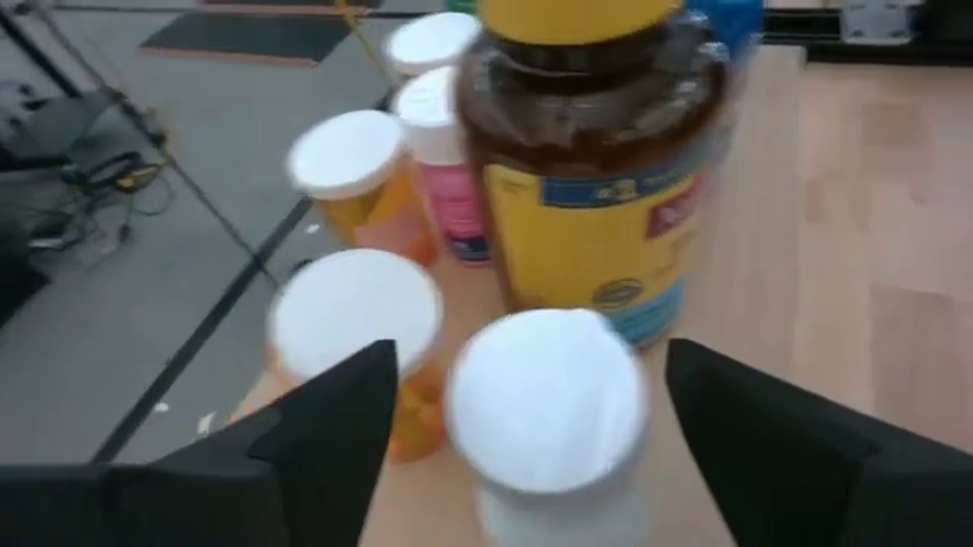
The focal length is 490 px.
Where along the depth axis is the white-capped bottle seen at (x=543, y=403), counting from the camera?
It's 9.4 centimetres away.
